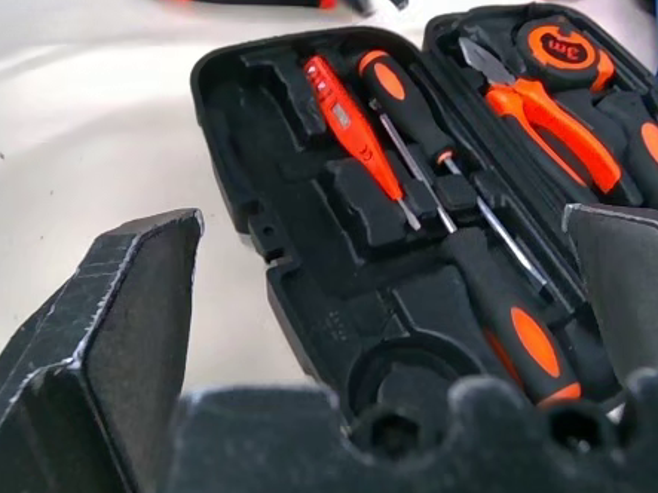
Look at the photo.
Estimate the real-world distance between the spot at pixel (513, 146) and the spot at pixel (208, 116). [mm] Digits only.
154
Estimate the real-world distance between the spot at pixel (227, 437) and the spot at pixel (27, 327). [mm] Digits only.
29
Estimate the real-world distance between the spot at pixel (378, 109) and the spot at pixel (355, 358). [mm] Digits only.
142
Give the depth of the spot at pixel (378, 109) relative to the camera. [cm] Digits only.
31.0
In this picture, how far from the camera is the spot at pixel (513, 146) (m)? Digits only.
0.298
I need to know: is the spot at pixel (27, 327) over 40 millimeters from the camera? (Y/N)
Y.
